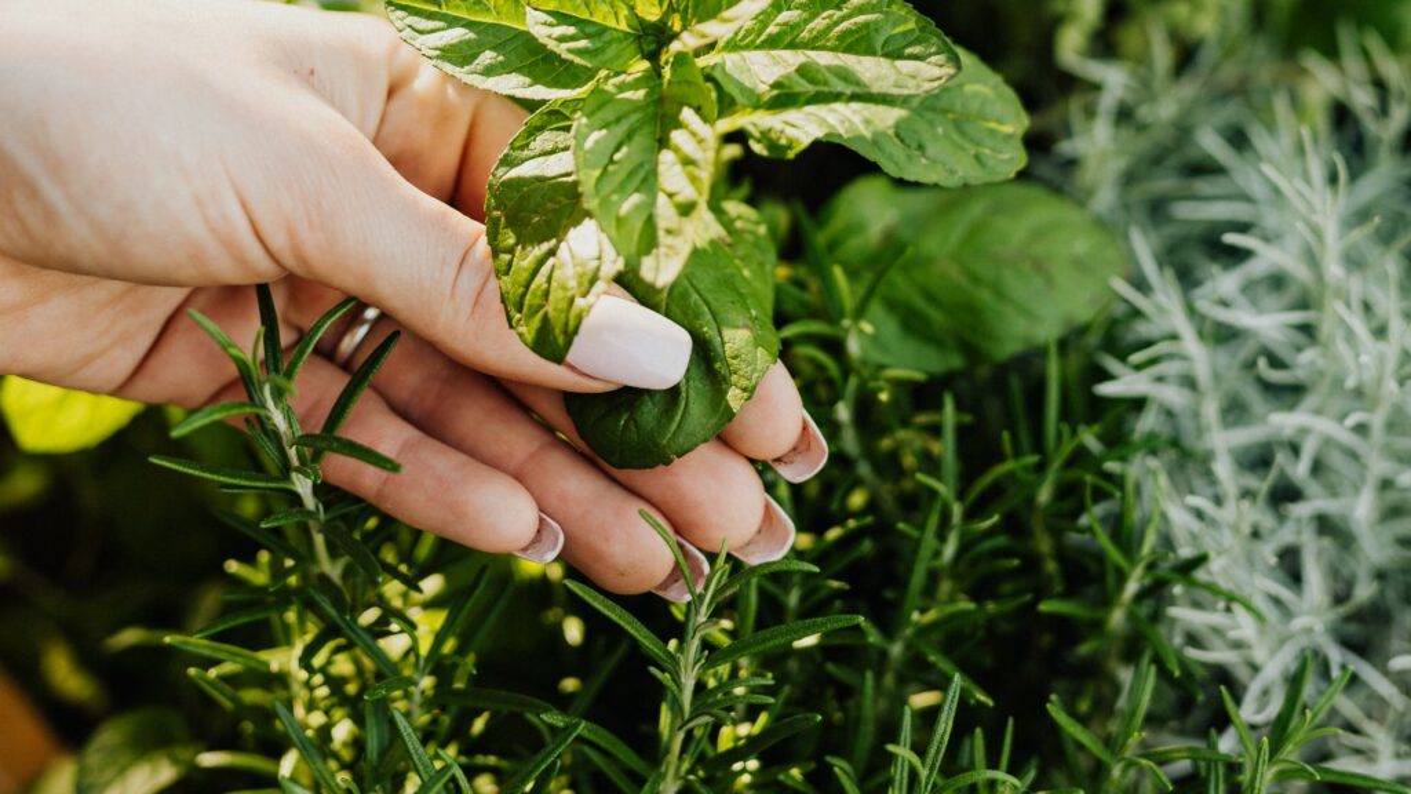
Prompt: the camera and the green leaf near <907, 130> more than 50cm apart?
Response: No.

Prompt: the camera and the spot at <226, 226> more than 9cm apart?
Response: Yes.

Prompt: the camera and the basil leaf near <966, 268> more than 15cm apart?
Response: Yes.

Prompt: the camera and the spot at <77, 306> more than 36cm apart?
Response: No.

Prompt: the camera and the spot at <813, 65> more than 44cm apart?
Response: No.

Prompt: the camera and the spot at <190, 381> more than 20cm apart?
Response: Yes.

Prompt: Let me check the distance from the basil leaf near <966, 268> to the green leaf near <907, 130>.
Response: 6.4cm.

